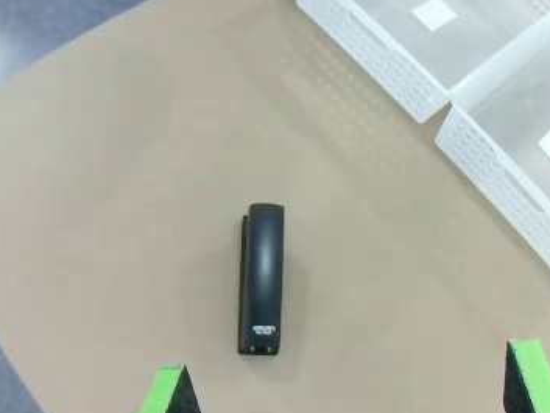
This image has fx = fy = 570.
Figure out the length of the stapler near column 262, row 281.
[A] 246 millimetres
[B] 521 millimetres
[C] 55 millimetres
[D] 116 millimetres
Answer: D
